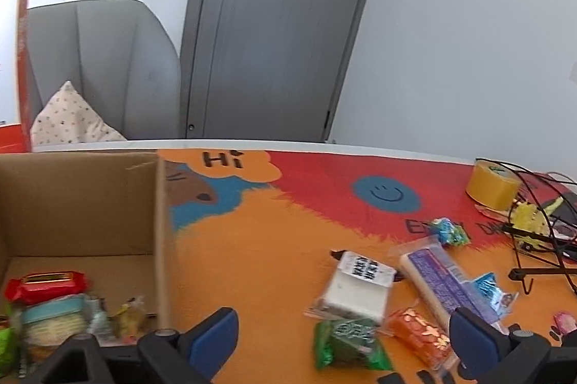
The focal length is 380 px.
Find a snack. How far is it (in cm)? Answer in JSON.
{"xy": [344, 342], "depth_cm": 24.8}
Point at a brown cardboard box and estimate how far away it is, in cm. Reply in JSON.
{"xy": [91, 213], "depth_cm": 25.2}
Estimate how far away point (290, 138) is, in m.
2.109
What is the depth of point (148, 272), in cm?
28.2
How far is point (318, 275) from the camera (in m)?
0.345
